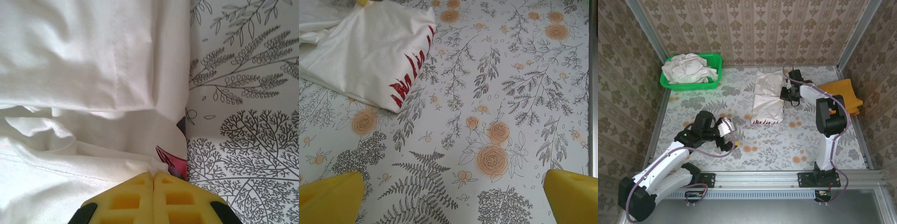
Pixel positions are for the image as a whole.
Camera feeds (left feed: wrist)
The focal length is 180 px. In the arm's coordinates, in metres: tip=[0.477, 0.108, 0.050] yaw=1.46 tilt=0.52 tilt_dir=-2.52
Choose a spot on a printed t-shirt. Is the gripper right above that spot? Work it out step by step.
Printed t-shirt: at (84, 60)
Going straight down, the gripper lands at: (165, 166)
Error right in the image ≈ -0.052 m
Error up in the image ≈ 0.069 m
Image right, in the arm's axes = (cos(yaw), sin(yaw)) = (cos(1.46), sin(1.46)) = (0.111, 0.994)
Image up, in the arm's axes = (-sin(yaw), cos(yaw)) = (-0.994, 0.111)
Move = error right × image right + error up × image up = -0.052 × (0.111, 0.994) + 0.069 × (-0.994, 0.111) = (-0.074, -0.044) m
Goal = tip + move = (0.477, 0.108) + (-0.074, -0.044) = (0.403, 0.064) m
Distance to move = √((-0.074)² + (-0.044)²) = 0.086 m
Lined up (within 0.02 m)? 0.086 ≥ 0.02, so no
